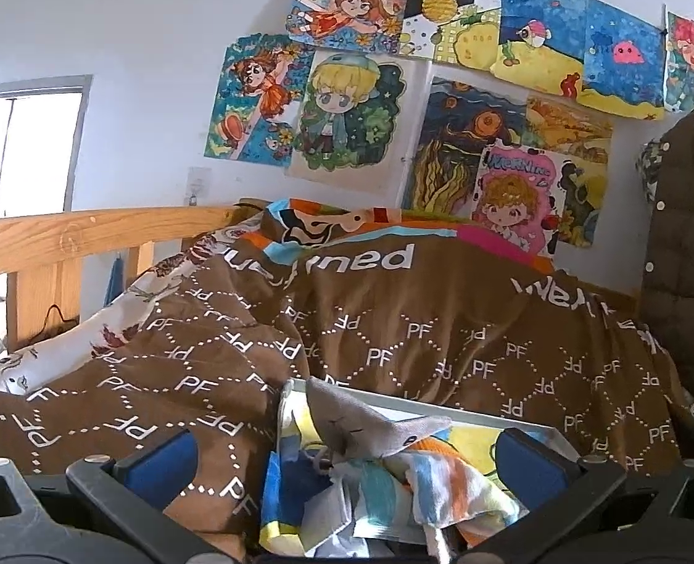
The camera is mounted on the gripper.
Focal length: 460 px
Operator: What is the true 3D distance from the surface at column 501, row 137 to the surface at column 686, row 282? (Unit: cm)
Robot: About 56.7 centimetres.
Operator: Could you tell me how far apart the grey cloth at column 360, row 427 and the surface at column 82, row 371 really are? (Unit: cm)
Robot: approx 25.2 centimetres
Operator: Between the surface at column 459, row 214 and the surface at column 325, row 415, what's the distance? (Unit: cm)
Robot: 89.2 centimetres or so.
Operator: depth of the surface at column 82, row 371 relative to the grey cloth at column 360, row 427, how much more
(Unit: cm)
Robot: The surface at column 82, row 371 is farther by 5.7 centimetres.
